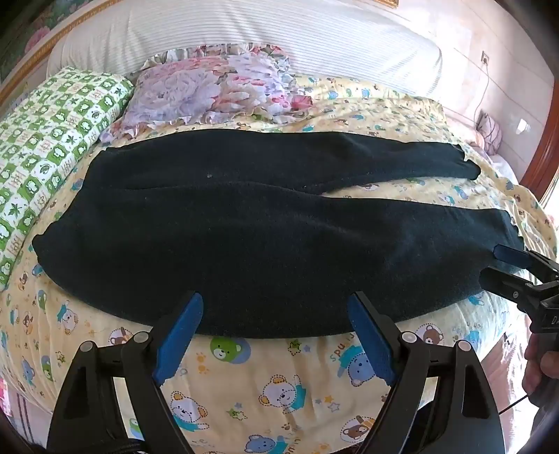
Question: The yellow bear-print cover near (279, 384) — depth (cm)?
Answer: 12.6 centimeters.

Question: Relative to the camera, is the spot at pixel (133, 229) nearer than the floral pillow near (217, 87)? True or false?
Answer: True.

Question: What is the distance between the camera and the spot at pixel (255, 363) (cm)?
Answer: 13.3 centimeters.

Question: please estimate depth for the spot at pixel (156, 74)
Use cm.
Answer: 35.5 centimeters.

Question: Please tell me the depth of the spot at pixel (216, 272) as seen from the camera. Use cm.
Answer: 15.6 centimeters.

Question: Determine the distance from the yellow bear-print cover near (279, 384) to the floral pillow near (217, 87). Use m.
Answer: 0.471 meters.

